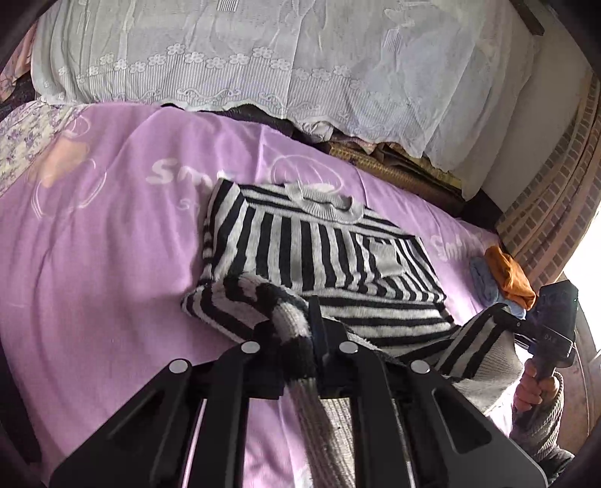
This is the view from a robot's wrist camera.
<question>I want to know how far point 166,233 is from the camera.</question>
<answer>23.3 centimetres</answer>
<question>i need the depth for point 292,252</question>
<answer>29.0 centimetres</answer>
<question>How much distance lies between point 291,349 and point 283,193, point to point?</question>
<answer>33.0 centimetres</answer>
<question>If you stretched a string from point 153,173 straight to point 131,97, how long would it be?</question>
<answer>41.6 centimetres</answer>
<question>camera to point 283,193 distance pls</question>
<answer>38.7 centimetres</answer>
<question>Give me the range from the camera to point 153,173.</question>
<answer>28.5 centimetres</answer>
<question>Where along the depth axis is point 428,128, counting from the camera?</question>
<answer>55.7 centimetres</answer>
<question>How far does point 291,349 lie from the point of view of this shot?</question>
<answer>8.5 centimetres</answer>
